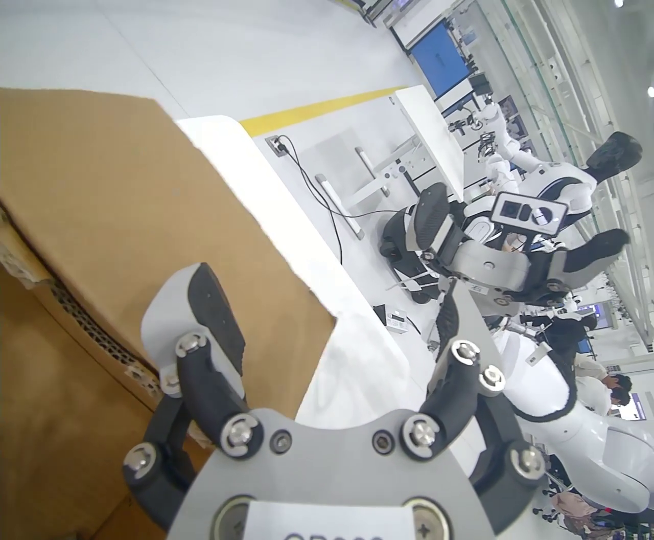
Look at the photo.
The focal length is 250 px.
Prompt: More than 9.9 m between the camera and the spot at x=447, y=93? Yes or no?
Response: No.

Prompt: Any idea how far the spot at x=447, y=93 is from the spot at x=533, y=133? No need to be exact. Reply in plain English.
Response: My estimate is 2.1 m.

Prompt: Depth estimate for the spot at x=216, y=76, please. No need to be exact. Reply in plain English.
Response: Looks like 1.2 m.

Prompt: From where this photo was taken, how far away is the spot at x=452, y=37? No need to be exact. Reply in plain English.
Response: Maybe 4.7 m.

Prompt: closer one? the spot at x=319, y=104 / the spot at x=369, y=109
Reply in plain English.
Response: The spot at x=319, y=104 is nearer the lens.

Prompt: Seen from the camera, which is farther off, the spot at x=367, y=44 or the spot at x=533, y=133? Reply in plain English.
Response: The spot at x=533, y=133 is farther.

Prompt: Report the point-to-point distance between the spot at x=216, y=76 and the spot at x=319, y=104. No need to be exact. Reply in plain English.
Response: 0.8 m

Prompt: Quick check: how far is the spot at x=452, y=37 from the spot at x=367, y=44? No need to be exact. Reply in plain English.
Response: Close to 3.0 m.

